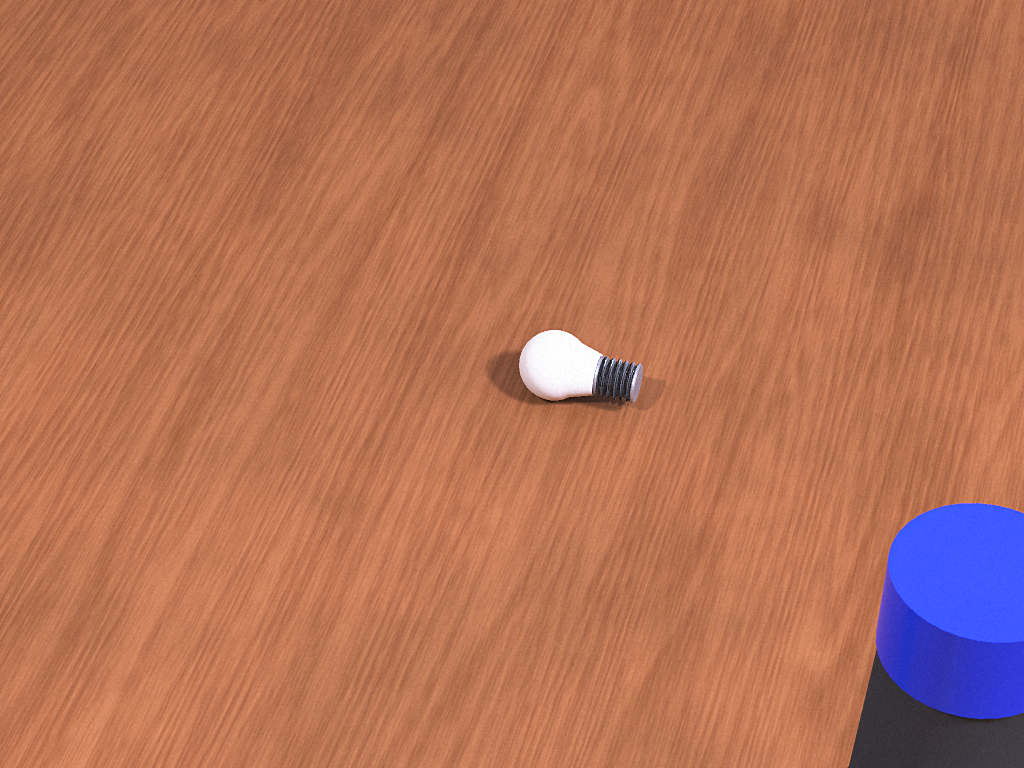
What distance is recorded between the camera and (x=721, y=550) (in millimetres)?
753

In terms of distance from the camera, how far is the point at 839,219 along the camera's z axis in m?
0.865

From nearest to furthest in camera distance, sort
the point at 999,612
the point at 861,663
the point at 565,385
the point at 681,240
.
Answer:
the point at 999,612
the point at 861,663
the point at 565,385
the point at 681,240

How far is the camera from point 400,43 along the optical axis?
0.930 m

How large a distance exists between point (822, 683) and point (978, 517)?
291 mm

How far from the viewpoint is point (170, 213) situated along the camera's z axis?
85.8 centimetres

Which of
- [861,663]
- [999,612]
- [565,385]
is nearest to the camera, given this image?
[999,612]

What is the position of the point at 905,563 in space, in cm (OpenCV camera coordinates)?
(6.0, 2.8, 42.4)

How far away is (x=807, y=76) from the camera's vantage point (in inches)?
36.32

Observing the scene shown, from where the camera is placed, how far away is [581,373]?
2.574 ft

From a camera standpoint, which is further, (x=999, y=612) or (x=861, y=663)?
(x=861, y=663)

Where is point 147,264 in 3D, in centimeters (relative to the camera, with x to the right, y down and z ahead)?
(-11.1, -3.6, 83.9)

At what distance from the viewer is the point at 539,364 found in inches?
30.88

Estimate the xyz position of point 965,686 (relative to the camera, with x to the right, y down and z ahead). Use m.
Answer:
(0.069, 0.046, 0.419)

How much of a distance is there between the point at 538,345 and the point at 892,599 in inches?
14.58

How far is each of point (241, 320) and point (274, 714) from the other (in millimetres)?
156

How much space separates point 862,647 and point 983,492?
0.072 m

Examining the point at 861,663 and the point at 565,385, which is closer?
the point at 861,663

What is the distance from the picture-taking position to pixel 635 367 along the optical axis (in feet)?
2.583

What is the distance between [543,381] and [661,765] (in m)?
0.135

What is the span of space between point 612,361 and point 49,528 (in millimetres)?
165

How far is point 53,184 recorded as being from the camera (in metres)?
0.867
